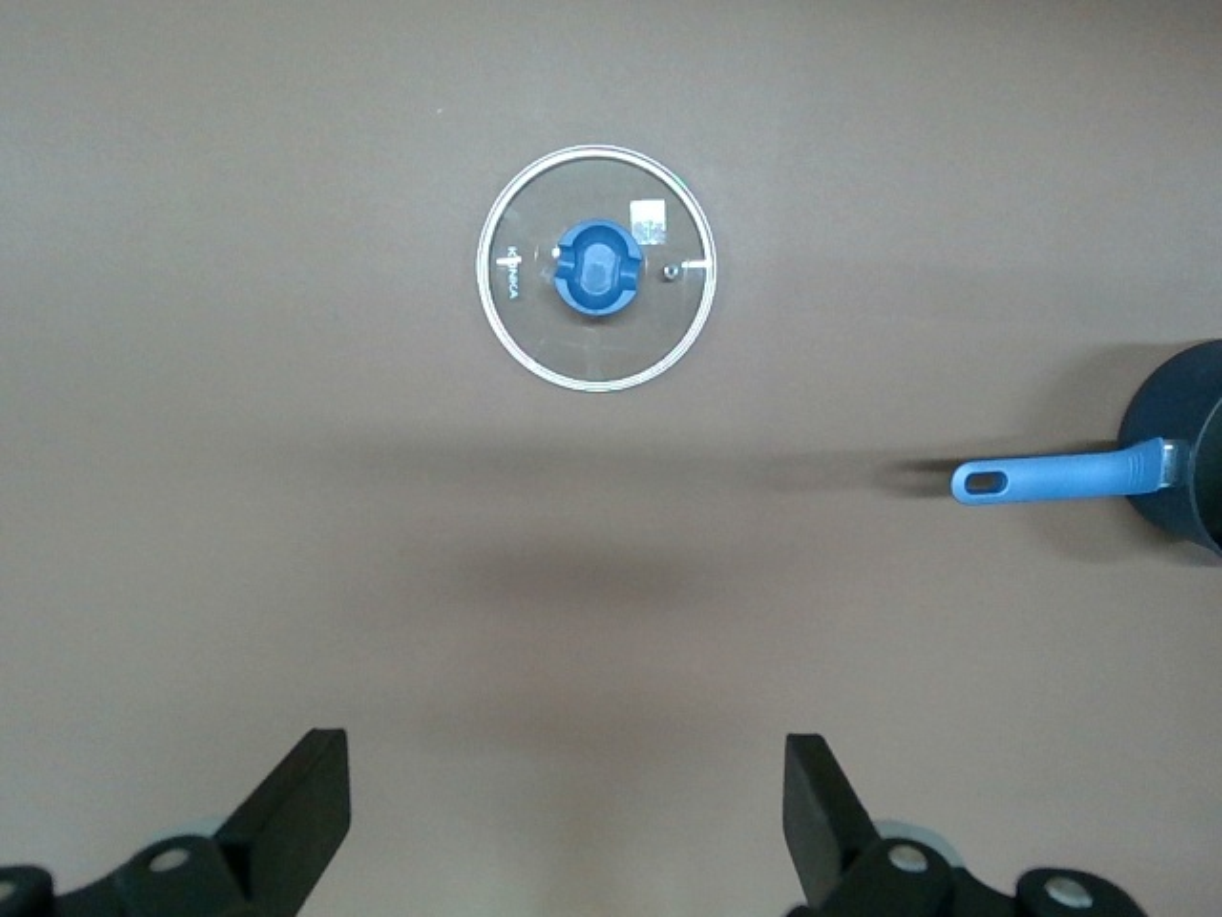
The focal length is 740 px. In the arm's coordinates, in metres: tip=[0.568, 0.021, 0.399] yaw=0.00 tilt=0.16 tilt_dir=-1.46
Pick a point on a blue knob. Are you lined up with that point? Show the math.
Blue knob: at (600, 253)
Going straight down, the gripper lands at: (593, 420)
Gap right in the picture: about 0.008 m
Gap up in the picture: about 0.120 m
Picture right, in the arm's axes = (cos(yaw), sin(yaw)) = (cos(0.00), sin(0.00)) = (1.000, 0.000)
Picture up, in the arm's axes = (-sin(yaw), cos(yaw)) = (0.000, 1.000)
Move = gap right * picture right + gap up * picture up = 0.008 * (1.000, 0.000) + 0.120 * (0.000, 1.000) = (0.008, 0.120) m
New position = tip + move = (0.568, 0.021) + (0.008, 0.120) = (0.576, 0.141) m
Distance to move = sqrt(0.008^2 + 0.120^2) = 0.120 m
Lined up (within 0.02 m)? 0.120 >= 0.02, so no
